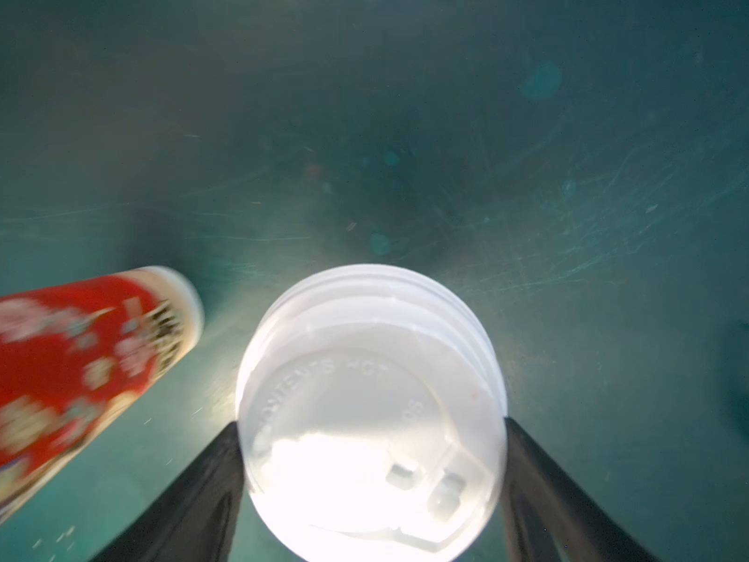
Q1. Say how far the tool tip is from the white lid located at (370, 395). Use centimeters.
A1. 2

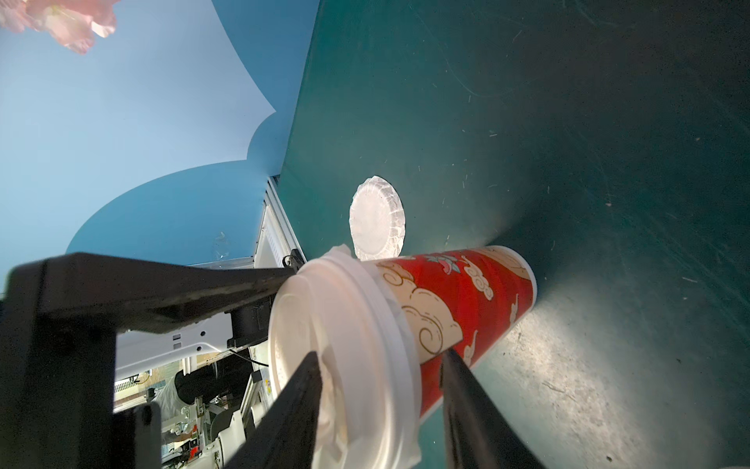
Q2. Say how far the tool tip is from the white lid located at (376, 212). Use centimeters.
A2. 26

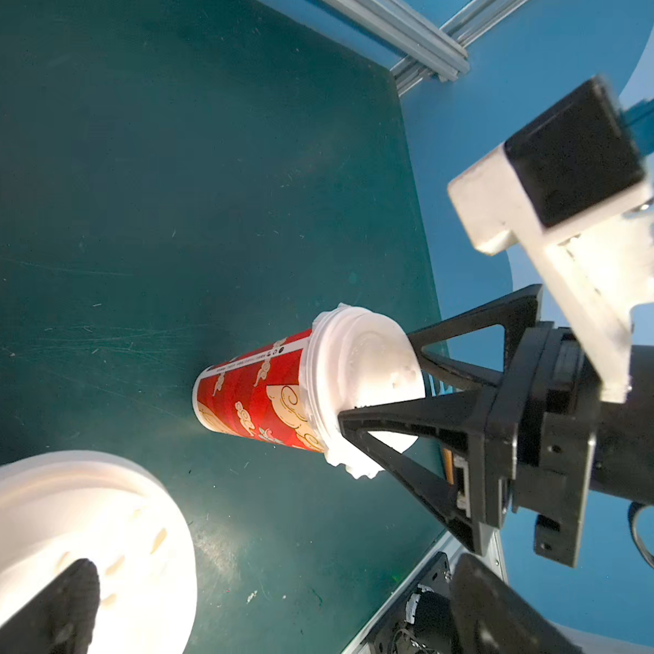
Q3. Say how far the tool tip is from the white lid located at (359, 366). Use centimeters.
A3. 12

